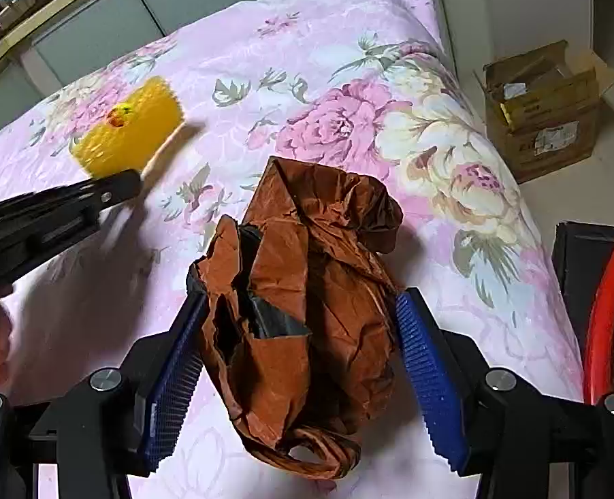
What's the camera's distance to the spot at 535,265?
15.7 cm
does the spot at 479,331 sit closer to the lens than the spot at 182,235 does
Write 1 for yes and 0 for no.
1
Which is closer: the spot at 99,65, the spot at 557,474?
the spot at 557,474
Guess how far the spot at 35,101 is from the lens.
99.7 cm
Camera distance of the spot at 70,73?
99.6 cm
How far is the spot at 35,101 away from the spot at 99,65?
24.0 cm
